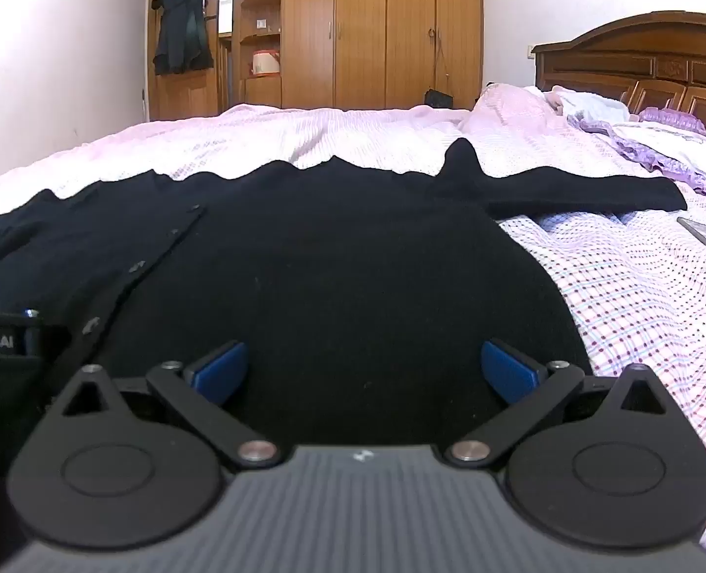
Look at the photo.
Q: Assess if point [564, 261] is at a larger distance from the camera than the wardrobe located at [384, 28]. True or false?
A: False.
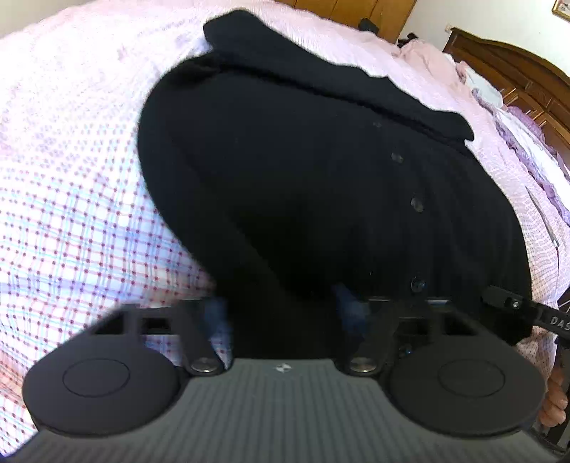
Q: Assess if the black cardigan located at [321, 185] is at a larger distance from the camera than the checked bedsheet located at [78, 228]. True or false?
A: True.
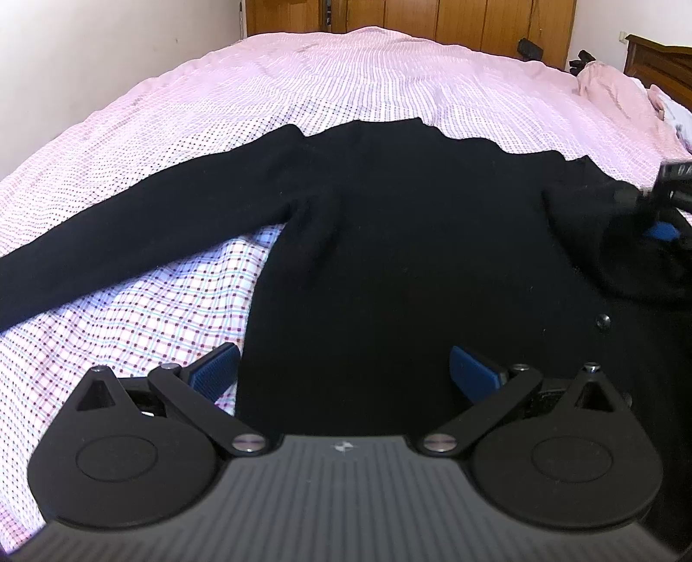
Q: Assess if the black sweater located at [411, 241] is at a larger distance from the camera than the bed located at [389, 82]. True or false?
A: False.
